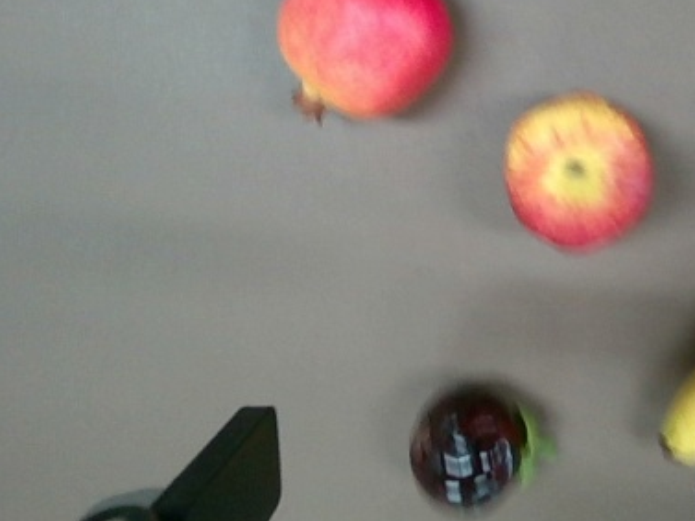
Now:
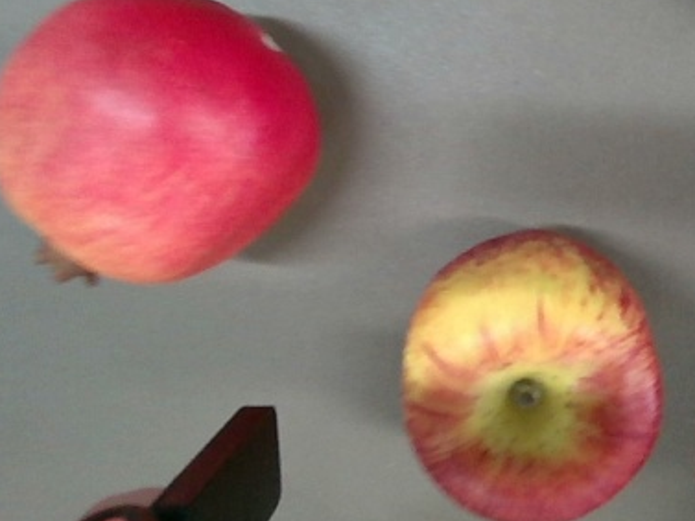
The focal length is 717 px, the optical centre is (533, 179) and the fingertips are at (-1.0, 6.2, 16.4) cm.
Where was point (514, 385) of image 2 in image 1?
[569, 163]
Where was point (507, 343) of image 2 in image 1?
[567, 137]
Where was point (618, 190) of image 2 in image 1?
[629, 75]
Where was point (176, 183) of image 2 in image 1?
[391, 53]
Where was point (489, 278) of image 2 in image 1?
[555, 104]
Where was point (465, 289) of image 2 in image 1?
[542, 109]
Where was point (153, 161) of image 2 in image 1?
[379, 41]
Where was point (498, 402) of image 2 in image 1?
[560, 171]
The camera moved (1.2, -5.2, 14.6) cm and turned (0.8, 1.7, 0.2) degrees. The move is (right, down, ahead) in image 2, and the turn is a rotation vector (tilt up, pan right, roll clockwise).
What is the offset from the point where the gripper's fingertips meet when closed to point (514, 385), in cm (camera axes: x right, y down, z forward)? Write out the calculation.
Same point in image 1: (569, 163)
Lens distortion: small
Corrected for the turn = (569, 163) rotated by (-0.8, -1.7, -0.2) degrees = (548, 173)
Shift in y = 173 - 385 = -212 px
Pixels from centre = 173 - 179 = -6 px
Depth = (focal length * move down - pixels from centre * move ahead) / shift = (717 * (-5.2) - (-6) * 14.6) / (-212) = (-3728.4 - (-87.6)) / (-212) = -3640.8 / (-212) = 17.2 cm
Right of the camera = (x - centre x) * depth / focal length = (514 - 533) * 17.2 / 717 = -0.5 cm
Down from the camera = (y - centre y) * depth / focal length = (385 - 179) * 17.2 / 717 = 4.9 cm
From the fingertips = (right, down, depth) - fingertips = (-0.5, 4.9, 17.2) - (-1.0, 6.2, 16.4) = (0.5, -1.3, 0.8) cm
Is that point where the fingertips would close? maybe
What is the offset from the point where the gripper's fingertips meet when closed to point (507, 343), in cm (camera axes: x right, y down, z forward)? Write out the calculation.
Same point in image 1: (567, 137)
Lens distortion: small
Corrected for the turn = (567, 137) rotated by (-0.8, -1.7, -0.2) degrees = (546, 147)
Shift in y = 147 - 343 = -196 px
Pixels from centre = 147 - 179 = -32 px
Depth = (focal length * move down - pixels from centre * move ahead) / shift = (717 * (-5.2) - (-32) * 14.6) / (-196) = (-3728.4 - (-467.2)) / (-196) = -3261.2 / (-196) = 16.6 cm
Right of the camera = (x - centre x) * depth / focal length = (507 - 533) * 16.6 / 717 = -0.6 cm
Down from the camera = (y - centre y) * depth / focal length = (343 - 179) * 16.6 / 717 = 3.8 cm
From the fingertips = (right, down, depth) - fingertips = (-0.6, 3.8, 16.6) - (-1.0, 6.2, 16.4) = (0.4, -2.4, 0.2) cm
Is that point where the fingertips would close? no
